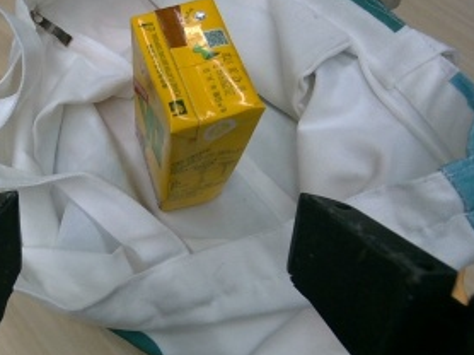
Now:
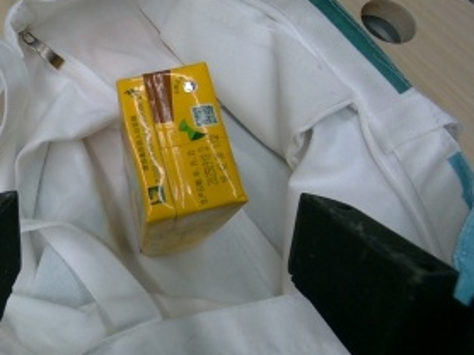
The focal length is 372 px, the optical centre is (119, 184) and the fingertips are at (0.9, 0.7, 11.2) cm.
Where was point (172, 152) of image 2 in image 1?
[189, 71]
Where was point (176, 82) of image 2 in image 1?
[186, 14]
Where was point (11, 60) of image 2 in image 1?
[25, 29]
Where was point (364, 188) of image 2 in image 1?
[370, 125]
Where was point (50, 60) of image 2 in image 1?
[59, 38]
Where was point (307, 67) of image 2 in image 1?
[304, 19]
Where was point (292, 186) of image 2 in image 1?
[301, 130]
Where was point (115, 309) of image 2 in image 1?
[141, 249]
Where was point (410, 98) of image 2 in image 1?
[405, 34]
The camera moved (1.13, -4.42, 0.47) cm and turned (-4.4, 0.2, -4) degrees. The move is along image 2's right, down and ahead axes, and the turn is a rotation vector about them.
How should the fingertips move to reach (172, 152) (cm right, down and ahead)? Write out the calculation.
Same point in image 1: (189, 71)
Lens distortion: small
With the camera's turn undone = (189, 71) rotated by (4.4, -0.2, 4) degrees = (198, 44)
Shift in y = 44 - 152 = -108 px
Pixels from centre = 44 - 184 = -140 px
Depth = (focal length * move down - pixels from centre * move ahead) / shift = (372 * (-4.42) - (-140) * 0.47) / (-108) = (-1644.24 - (-65.8)) / (-108) = -1578.44 / (-108) = 14.6 cm
Right of the camera = (x - centre x) * depth / focal length = (172 - 119) * 14.6 / 372 = 2.1 cm
Down from the camera = (y - centre y) * depth / focal length = (152 - 184) * 14.6 / 372 = -1.3 cm
Offset = (right, down, depth) - fingertips = (2.1, -1.3, 14.6) - (0.9, 0.7, 11.2) = (1.2, -2.0, 3.4) cm
Between the fingers? no
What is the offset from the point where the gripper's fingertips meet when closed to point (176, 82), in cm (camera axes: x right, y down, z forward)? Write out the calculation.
Same point in image 1: (186, 14)
Lens distortion: small
With the camera's turn undone = (186, 14) rotated by (4.4, -0.2, 4) degrees = (200, -16)
Shift in y = -16 - 82 = -98 px
Pixels from centre = -16 - 184 = -200 px
Depth = (focal length * move down - pixels from centre * move ahead) / shift = (372 * (-4.42) - (-200) * 0.47) / (-98) = (-1644.24 - (-94)) / (-98) = -1550.24 / (-98) = 15.8 cm
Right of the camera = (x - centre x) * depth / focal length = (176 - 119) * 15.8 / 372 = 2.4 cm
Down from the camera = (y - centre y) * depth / focal length = (82 - 184) * 15.8 / 372 = -4.3 cm
Offset = (right, down, depth) - fingertips = (2.4, -4.3, 15.8) - (0.9, 0.7, 11.2) = (1.5, -5.0, 4.6) cm
Between the fingers? no
